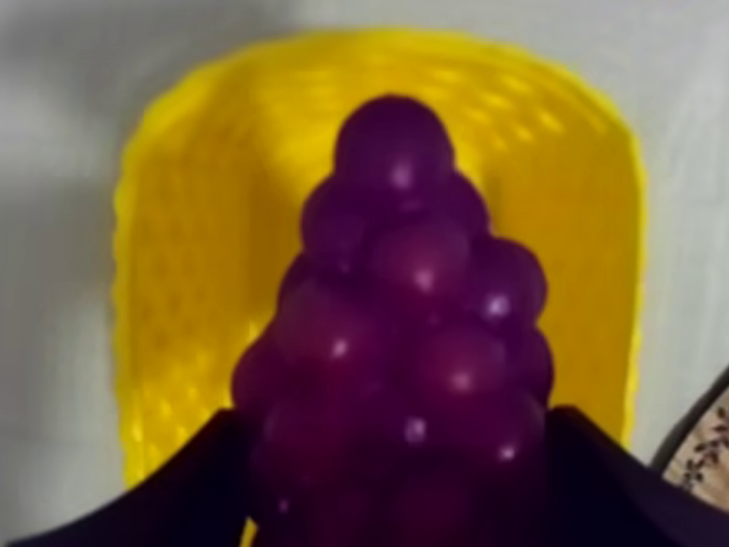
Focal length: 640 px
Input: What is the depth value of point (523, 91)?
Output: 24.0 cm or so.
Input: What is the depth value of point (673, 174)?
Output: 32.3 cm or so.
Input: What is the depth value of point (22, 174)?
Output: 32.9 cm or so.
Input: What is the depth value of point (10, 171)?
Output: 32.9 cm or so.
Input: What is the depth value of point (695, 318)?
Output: 32.9 cm or so.
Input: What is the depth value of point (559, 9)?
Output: 31.8 cm or so.
